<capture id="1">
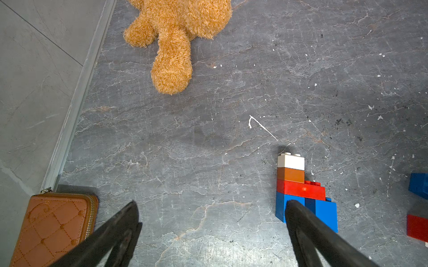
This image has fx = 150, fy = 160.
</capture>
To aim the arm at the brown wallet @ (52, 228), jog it 24.5 cm left and 14.4 cm down.
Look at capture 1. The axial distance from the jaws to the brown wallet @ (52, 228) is 7.6 cm.
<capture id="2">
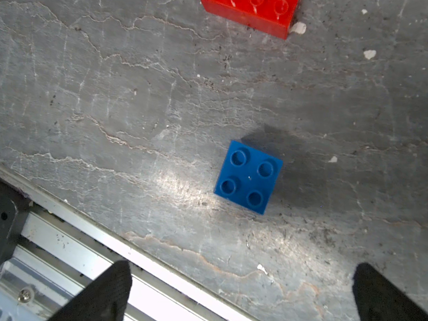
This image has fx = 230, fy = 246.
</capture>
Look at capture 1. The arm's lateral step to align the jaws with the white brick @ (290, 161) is 12.6 cm right.
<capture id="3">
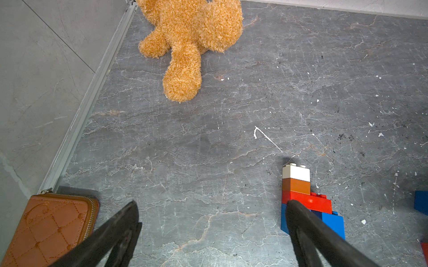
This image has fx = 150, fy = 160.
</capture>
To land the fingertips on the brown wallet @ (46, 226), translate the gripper 24.5 cm left, 13.3 cm down and 7.2 cm forward.
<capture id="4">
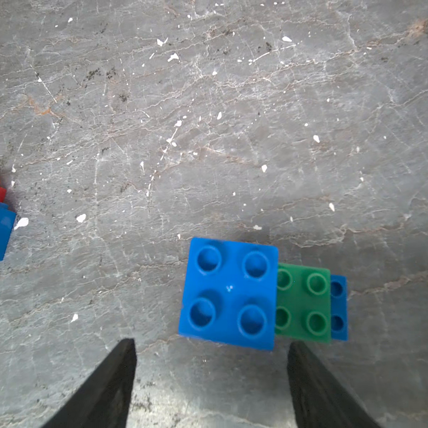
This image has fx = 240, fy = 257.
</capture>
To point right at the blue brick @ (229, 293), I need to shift 0.4 cm right and 3.0 cm up.
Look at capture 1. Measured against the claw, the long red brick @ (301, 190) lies right.
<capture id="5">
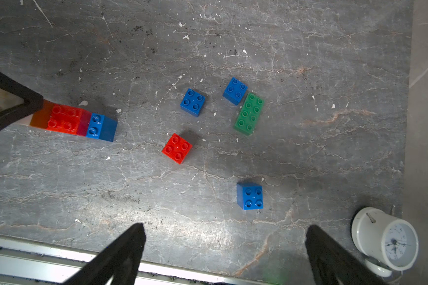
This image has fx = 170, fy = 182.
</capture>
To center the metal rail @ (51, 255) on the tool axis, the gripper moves 24.9 cm left and 15.6 cm down.
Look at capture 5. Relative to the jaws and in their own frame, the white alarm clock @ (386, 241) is 25.6 cm right, 17.3 cm down and 11.0 cm forward.
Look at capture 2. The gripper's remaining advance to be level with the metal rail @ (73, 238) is 7.2 cm.
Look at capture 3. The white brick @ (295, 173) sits 20.4 cm from the gripper's fingertips.
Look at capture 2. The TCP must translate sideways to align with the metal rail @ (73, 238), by 14.3 cm left.
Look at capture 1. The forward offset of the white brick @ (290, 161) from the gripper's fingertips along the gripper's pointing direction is 13.3 cm.
